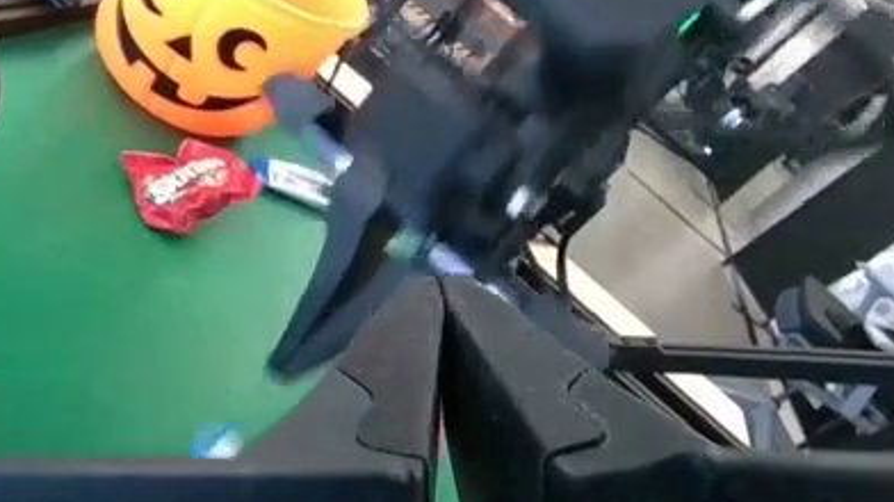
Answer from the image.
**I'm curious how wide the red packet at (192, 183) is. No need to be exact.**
roughly 7 cm

